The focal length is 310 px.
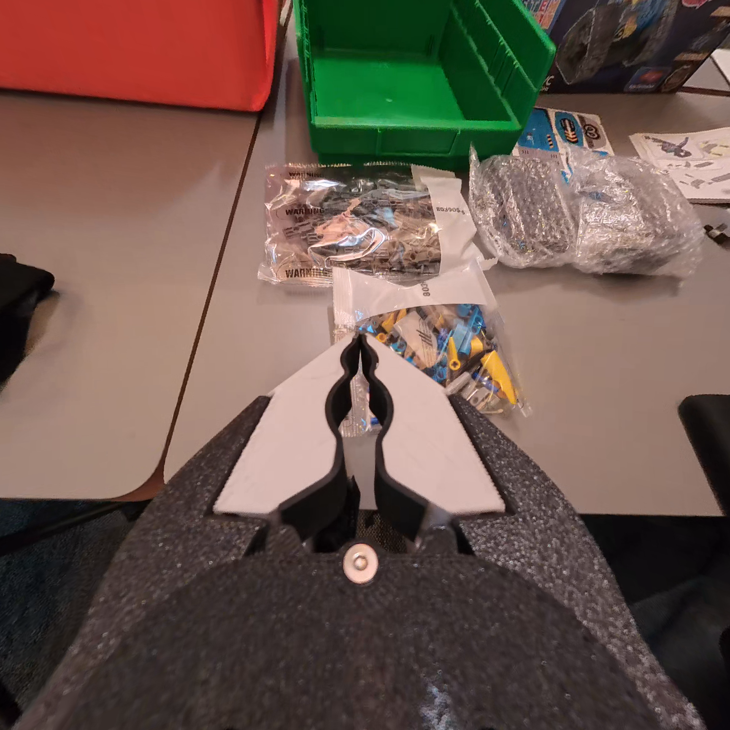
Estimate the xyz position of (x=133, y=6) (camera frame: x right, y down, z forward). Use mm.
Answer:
(-198, -306, 261)

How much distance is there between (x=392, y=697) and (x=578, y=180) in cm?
37.9

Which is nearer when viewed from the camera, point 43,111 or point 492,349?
point 492,349

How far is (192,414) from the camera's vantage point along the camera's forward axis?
20.5 cm

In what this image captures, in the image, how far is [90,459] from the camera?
18.7 cm

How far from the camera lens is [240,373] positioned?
219 mm

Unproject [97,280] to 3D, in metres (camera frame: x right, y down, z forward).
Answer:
(-0.212, -0.067, 0.243)

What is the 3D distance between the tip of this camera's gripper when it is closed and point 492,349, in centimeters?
11.3

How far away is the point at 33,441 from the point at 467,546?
260 mm

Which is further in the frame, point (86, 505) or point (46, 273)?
point (86, 505)

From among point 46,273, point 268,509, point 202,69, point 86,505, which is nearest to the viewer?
point 268,509

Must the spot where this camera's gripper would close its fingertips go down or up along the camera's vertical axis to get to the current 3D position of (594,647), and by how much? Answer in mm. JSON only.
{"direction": "down", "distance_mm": 54}

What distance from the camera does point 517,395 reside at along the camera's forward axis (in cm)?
22.7

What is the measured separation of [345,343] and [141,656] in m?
0.096

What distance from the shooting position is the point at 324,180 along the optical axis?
0.293 metres

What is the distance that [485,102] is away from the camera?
0.339 metres

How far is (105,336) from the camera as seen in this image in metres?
0.223

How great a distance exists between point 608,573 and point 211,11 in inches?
17.34

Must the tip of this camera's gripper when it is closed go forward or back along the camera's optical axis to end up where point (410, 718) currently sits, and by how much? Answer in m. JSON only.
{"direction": "back", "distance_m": 0.115}

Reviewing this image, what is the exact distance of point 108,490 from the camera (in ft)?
0.592

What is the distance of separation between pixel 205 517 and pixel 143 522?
1.2cm

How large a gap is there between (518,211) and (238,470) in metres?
0.302

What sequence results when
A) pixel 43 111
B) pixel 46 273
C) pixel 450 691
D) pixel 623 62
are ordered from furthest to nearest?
pixel 623 62 → pixel 43 111 → pixel 46 273 → pixel 450 691

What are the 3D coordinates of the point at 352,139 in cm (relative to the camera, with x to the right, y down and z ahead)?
(-1.1, -20.9, 28.4)

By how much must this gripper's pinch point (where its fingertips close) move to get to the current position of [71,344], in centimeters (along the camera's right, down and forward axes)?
(-20.9, 0.0, 6.5)

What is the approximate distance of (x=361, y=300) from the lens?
0.751 feet

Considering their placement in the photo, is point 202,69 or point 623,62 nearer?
point 202,69
